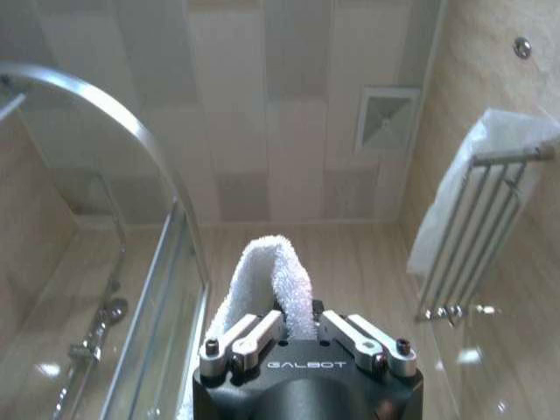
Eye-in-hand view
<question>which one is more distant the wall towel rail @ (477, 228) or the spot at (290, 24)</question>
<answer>the spot at (290, 24)</answer>
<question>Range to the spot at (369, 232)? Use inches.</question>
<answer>67.2 inches</answer>
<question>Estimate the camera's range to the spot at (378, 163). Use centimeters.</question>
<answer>151.8 centimeters</answer>
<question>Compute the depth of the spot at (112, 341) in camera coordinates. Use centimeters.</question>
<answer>132.4 centimeters</answer>
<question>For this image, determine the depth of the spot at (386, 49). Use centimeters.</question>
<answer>124.4 centimeters</answer>
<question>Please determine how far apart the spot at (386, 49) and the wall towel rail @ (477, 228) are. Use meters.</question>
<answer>0.714 meters</answer>
